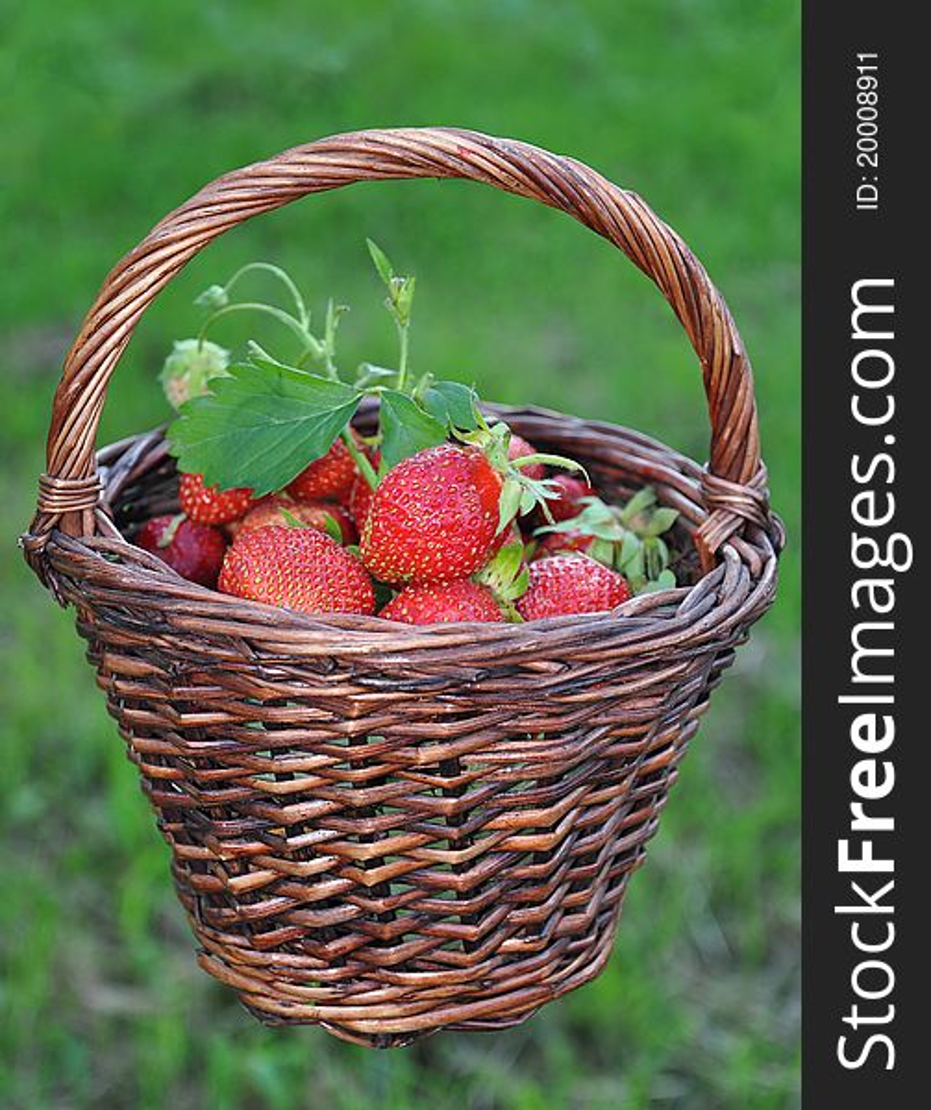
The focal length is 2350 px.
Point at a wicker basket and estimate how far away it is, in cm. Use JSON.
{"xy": [385, 729], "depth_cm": 54.9}
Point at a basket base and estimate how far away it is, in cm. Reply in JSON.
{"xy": [421, 1012], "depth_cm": 60.0}
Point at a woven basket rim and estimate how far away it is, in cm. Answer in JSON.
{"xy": [446, 631], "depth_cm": 54.3}
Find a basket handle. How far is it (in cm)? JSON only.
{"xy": [408, 161], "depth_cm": 57.5}
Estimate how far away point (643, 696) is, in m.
0.573
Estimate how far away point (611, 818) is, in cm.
59.5
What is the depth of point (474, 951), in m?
0.590
